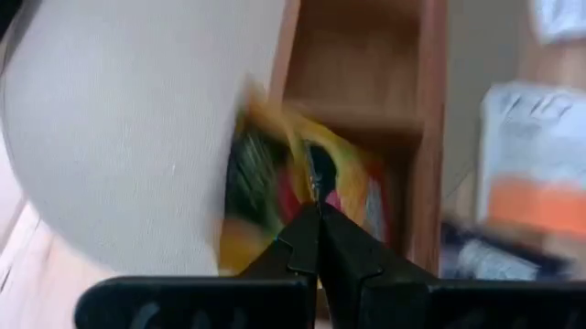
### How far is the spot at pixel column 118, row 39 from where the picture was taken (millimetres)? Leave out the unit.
237

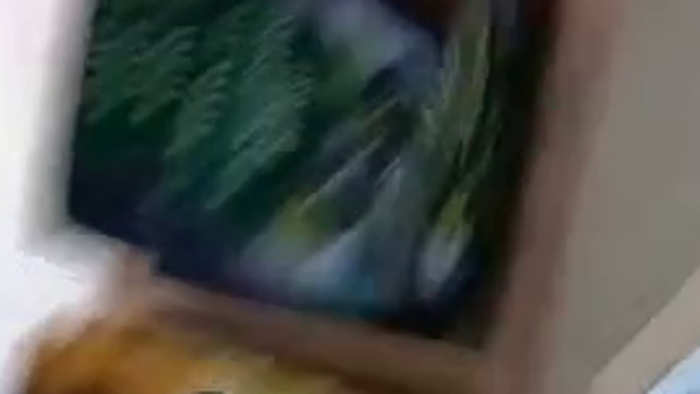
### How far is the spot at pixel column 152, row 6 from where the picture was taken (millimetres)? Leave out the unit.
145

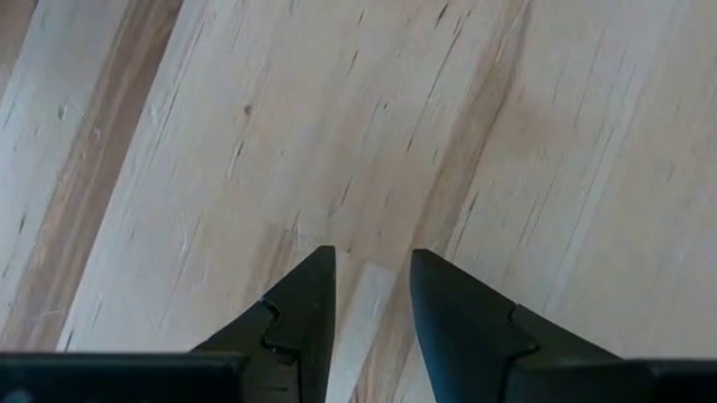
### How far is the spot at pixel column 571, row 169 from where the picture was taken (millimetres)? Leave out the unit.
121

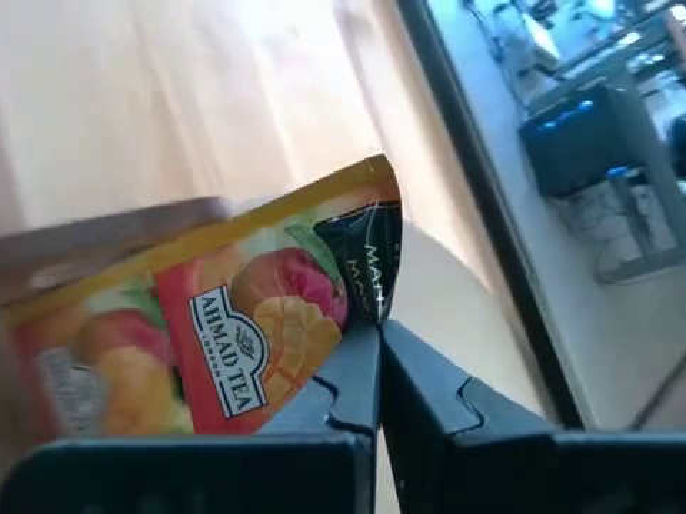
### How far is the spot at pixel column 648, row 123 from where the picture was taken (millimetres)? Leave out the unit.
2441

